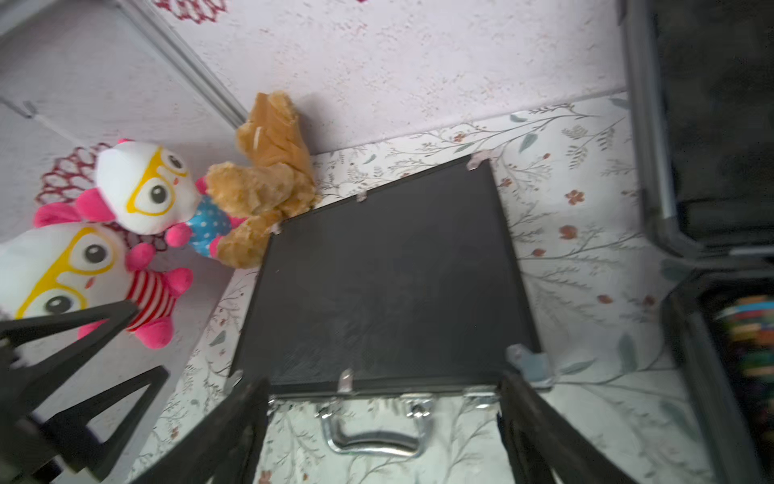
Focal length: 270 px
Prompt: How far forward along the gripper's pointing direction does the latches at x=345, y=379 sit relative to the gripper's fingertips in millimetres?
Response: Roughly 88 millimeters.

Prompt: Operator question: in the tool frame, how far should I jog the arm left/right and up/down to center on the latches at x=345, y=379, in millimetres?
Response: 33 millimeters to the left; 110 millimeters down.

